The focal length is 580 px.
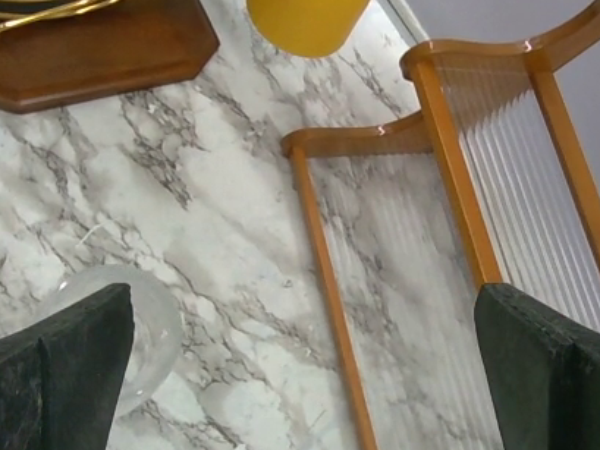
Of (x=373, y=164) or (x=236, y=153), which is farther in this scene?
(x=373, y=164)

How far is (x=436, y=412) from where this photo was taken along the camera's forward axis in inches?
19.65

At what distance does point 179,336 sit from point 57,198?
8.75 inches

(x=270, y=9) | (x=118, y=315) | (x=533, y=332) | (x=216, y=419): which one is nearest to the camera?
(x=533, y=332)

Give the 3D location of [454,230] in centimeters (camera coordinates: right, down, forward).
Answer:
(15.5, 0.6, 57.5)

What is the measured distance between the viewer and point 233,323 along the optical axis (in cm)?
45.4

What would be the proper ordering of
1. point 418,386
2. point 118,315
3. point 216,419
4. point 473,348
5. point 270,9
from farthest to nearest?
point 473,348, point 418,386, point 216,419, point 270,9, point 118,315

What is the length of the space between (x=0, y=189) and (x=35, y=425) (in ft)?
1.195

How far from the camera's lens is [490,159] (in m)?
0.519

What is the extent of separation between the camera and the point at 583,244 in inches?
17.73

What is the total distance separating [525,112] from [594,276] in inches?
5.80

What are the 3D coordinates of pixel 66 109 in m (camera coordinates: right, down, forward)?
(-0.181, -0.090, 0.457)

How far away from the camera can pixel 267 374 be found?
1.480ft

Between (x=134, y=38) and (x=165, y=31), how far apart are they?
0.094 ft

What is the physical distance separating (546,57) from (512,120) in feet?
0.238

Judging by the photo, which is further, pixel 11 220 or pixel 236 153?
pixel 236 153

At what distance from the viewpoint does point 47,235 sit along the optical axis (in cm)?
42.1

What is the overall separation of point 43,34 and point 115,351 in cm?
39.3

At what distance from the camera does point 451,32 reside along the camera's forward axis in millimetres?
643

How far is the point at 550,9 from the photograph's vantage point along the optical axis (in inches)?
21.62

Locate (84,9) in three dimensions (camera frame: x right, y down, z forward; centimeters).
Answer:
(-16.8, -16.9, 45.8)

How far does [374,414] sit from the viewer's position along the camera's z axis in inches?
18.73

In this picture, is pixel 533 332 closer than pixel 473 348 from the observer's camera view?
Yes
